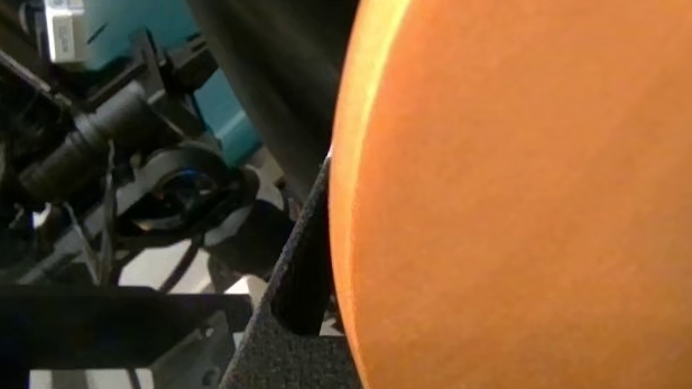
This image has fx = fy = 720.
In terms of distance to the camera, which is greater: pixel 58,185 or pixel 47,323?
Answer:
Probably pixel 58,185.
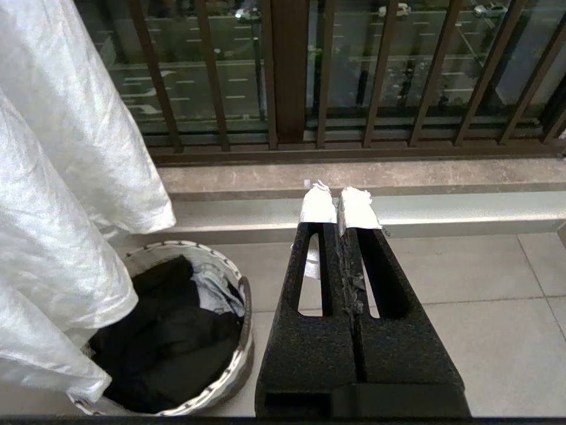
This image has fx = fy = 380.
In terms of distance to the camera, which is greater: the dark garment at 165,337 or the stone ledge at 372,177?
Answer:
Probably the stone ledge.
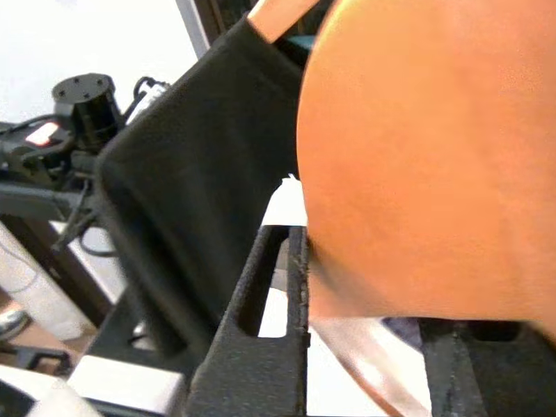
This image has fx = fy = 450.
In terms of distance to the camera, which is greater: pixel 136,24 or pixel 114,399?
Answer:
Probably pixel 136,24.
